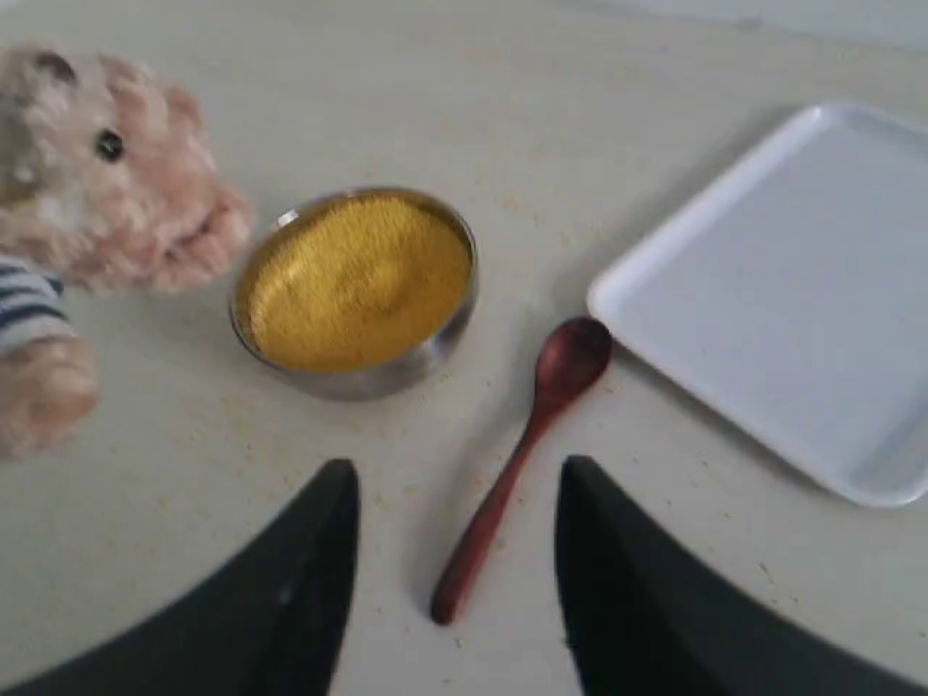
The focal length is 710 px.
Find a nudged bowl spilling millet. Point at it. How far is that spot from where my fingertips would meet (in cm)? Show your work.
Where the fingertips would meet: pixel (457, 507), depth ≈ 12.0 cm
Nudged bowl spilling millet: pixel (358, 282), depth ≈ 41.8 cm
Forward = object depth - fingertip depth = 41.8 - 12.0 = 29.8 cm
Right of the fingertips ≈ -5.9 cm
Down from the fingertips ≈ -5.3 cm
Straight-line distance = √(forward² + right² + down²) = √(29.8² + (-5.9)² + (-5.3)²) = 30.8 cm
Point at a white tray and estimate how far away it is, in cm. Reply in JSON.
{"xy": [775, 297], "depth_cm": 41.7}
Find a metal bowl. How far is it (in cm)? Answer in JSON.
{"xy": [382, 380], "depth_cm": 36.3}
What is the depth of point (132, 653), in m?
0.065
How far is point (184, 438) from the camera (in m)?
0.419
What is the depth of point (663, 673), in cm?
6.7
